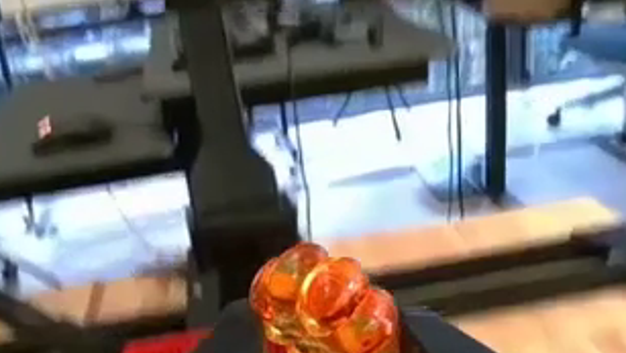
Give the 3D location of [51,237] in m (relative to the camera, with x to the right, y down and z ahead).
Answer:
(-1.100, 0.257, 2.702)

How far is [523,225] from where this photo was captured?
2.394 feet

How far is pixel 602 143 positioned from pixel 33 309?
3.04 meters

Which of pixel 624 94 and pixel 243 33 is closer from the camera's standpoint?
pixel 243 33

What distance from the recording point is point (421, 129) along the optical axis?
11.577ft

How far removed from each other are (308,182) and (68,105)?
1.90m

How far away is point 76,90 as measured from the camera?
127.2cm

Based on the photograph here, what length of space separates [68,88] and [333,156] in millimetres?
2117

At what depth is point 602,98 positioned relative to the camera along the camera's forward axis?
3516mm

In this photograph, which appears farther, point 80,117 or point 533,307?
point 80,117

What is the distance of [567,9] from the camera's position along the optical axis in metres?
2.17

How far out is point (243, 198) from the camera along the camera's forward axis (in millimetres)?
522

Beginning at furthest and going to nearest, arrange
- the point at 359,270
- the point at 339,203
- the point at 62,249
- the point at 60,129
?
the point at 339,203 > the point at 62,249 > the point at 60,129 > the point at 359,270

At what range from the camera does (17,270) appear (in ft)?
8.03

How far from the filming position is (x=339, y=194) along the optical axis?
288.3 cm

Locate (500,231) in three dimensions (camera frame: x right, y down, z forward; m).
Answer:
(0.203, 0.061, 0.727)

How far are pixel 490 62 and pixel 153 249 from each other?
147.0 cm

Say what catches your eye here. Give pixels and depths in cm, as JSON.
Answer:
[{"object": "small orange trinket", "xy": [323, 309], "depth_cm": 9.4}]
